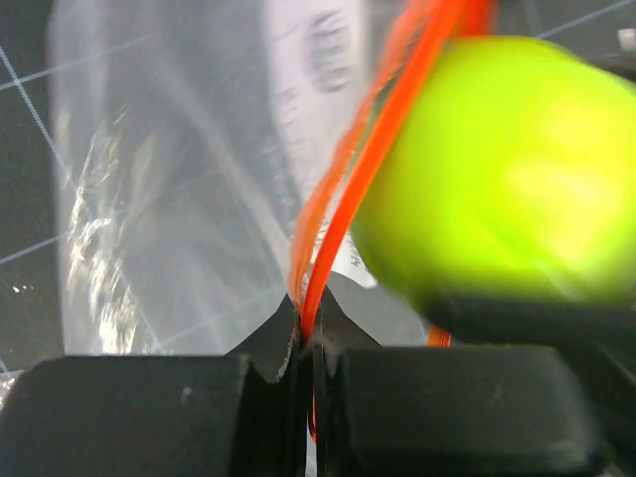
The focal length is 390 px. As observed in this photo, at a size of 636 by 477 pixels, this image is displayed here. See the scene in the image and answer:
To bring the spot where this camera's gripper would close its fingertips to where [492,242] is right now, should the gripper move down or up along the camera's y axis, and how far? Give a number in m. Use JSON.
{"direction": "up", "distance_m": 0.018}

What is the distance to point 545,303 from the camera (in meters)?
0.081

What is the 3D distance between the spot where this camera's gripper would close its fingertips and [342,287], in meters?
0.197

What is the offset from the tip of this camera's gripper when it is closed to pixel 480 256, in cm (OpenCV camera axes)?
(3.9, -1.5, -6.3)

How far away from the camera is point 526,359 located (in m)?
0.034

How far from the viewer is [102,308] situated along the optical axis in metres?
0.299

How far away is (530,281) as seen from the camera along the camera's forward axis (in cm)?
8.3

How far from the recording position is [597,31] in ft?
1.221

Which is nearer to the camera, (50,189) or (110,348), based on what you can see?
(50,189)

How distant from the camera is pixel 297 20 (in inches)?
11.93

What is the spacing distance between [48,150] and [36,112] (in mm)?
27

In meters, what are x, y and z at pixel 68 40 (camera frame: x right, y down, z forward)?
(-0.177, -0.141, 0.272)

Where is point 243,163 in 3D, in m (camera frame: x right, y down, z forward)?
(-0.060, -0.061, 0.311)

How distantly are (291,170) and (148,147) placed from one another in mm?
110

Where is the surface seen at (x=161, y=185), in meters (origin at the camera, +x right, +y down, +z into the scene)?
(-0.121, -0.042, 0.298)

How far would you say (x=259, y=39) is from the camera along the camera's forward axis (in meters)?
0.302

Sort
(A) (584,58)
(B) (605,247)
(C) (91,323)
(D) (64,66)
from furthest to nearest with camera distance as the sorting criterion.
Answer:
(A) (584,58)
(C) (91,323)
(D) (64,66)
(B) (605,247)

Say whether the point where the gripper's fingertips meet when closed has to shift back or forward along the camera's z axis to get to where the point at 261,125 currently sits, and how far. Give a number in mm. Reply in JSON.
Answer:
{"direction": "forward", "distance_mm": 161}

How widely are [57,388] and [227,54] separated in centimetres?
31.1

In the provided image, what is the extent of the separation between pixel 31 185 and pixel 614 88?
1.095 ft

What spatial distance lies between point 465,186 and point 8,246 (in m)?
0.322

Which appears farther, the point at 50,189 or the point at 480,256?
the point at 50,189

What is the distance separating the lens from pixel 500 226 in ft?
0.277

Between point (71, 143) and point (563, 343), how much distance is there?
0.319 meters

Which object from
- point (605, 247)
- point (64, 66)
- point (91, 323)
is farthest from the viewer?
point (91, 323)

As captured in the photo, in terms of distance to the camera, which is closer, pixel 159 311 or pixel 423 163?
pixel 423 163

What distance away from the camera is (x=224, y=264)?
0.317 meters
